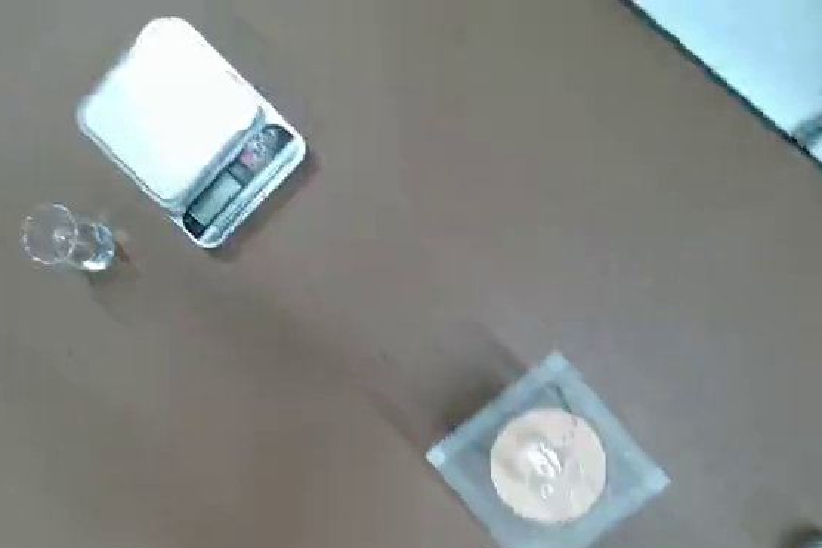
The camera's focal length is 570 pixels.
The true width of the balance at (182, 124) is 19.9 cm.
